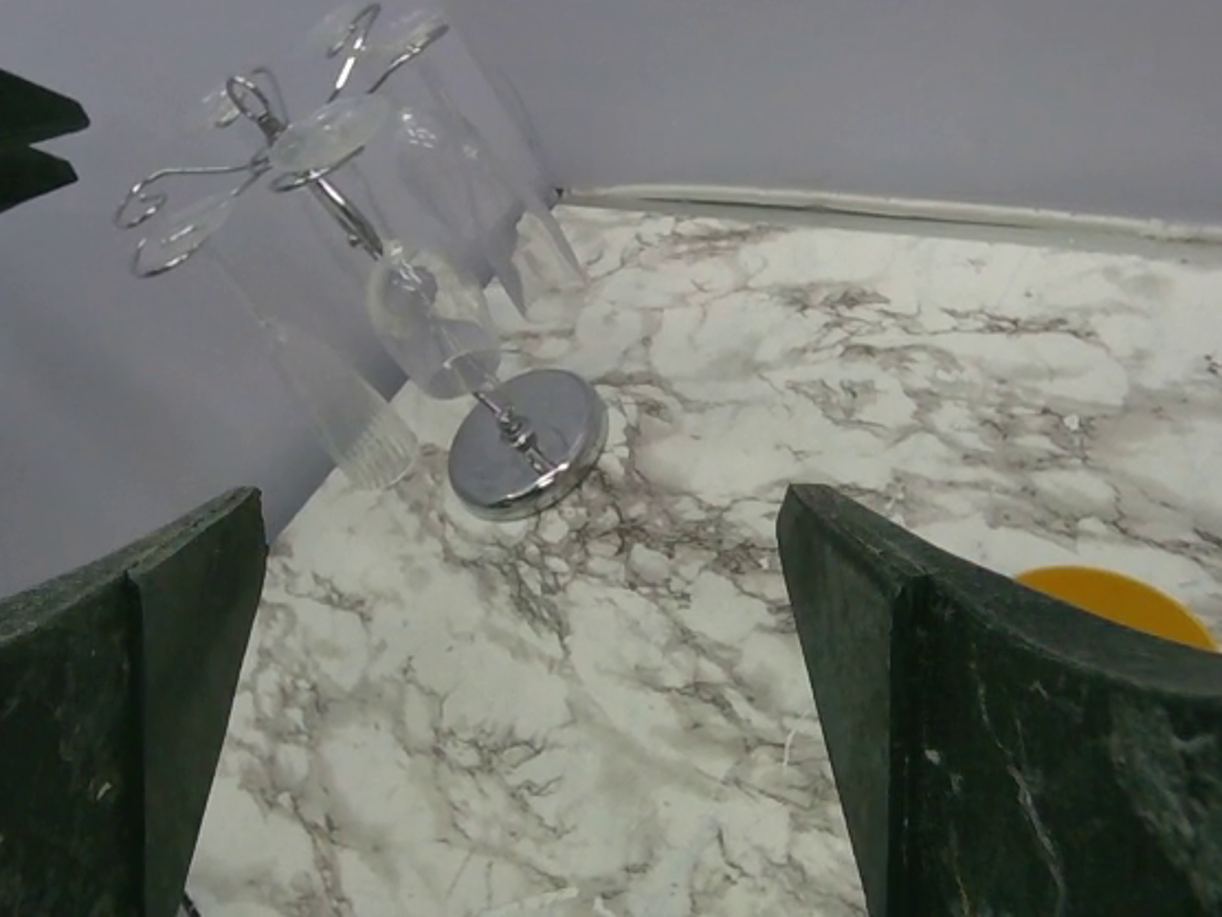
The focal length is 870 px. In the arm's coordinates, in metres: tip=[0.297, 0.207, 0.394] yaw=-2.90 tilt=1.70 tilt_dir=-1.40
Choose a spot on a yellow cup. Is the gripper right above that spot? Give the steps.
Yellow cup: at (1113, 597)
Spot straight below the gripper: below the image
Error right in the image ≈ 0.116 m
Error up in the image ≈ 0.070 m
Image right, in the arm's axes = (cos(yaw), sin(yaw)) = (cos(-2.90), sin(-2.90)) = (-0.971, -0.239)
Image up, in the arm's axes = (-sin(yaw), cos(yaw)) = (0.239, -0.971)
Move = error right · image right + error up · image up = 0.116 · (-0.971, -0.239) + 0.070 · (0.239, -0.971) = (-0.096, -0.096) m
Goal = tip + move = (0.297, 0.207) + (-0.096, -0.096) = (0.201, 0.111) m
Distance to move = √((-0.096)² + (-0.096)²) = 0.136 m
Lined up (within 0.02 m)? 0.136 ≥ 0.02, so no
